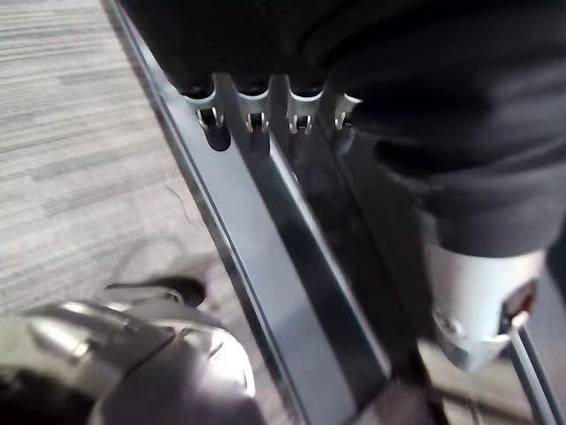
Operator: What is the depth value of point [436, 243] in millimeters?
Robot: It's 79 mm away.
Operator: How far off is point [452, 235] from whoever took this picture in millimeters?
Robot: 73 mm or so.
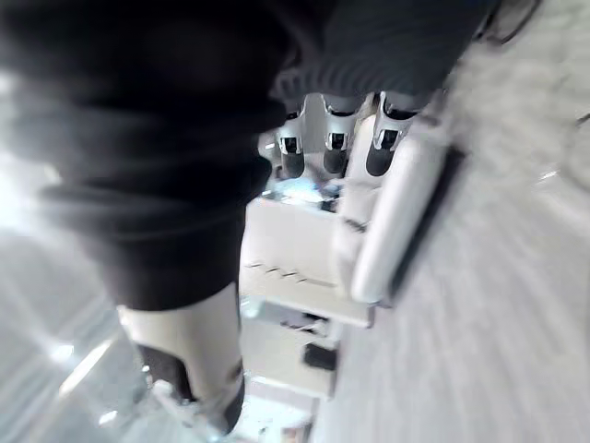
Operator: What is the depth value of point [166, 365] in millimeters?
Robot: It's 84 mm away.
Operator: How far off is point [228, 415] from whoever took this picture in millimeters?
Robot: 102 mm or so.
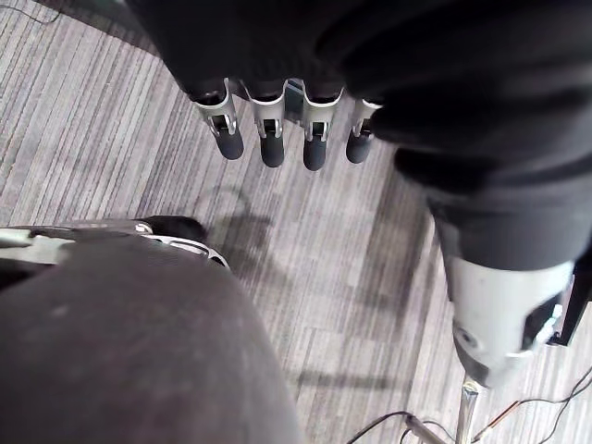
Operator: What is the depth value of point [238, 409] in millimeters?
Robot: It's 88 mm away.
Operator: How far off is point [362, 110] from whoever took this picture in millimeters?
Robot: 119 mm or so.
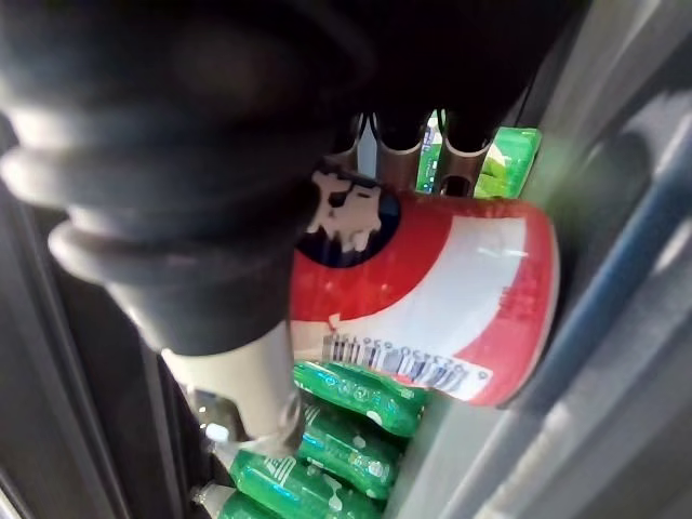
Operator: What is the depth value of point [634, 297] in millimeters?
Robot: It's 61 mm away.
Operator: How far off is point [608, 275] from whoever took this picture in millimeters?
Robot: 70 mm or so.
